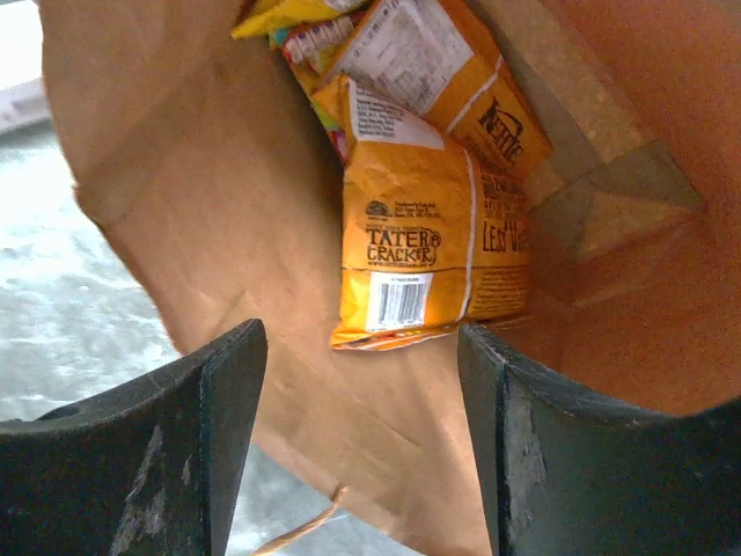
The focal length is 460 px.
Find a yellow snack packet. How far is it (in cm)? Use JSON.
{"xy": [435, 257], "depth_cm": 26.4}
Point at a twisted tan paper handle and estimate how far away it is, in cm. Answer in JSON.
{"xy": [290, 538], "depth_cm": 24.0}
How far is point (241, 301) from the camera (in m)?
0.22
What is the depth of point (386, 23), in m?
0.25
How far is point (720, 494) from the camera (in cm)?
4.4
